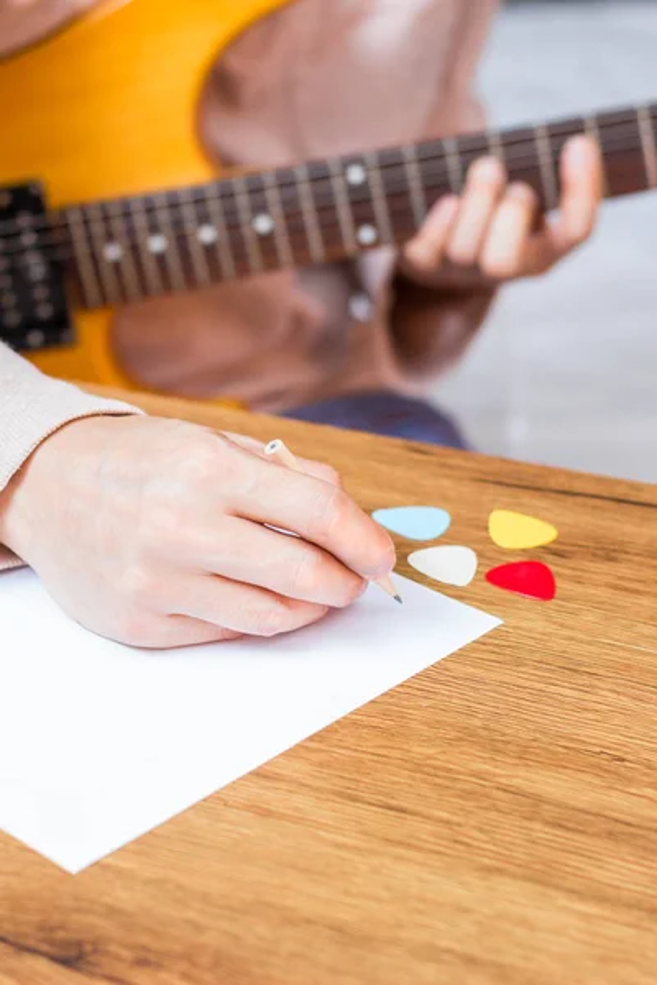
- From this vantage point, how far off is the yellow guitar pick at (519, 531)? [inches]
- 30.2 inches
- From this vantage point, how far off is the pencil? [inches]
- 28.2 inches
- From this vantage point, how far off is the white guitar pick at (445, 563)? [inches]
- 29.7 inches
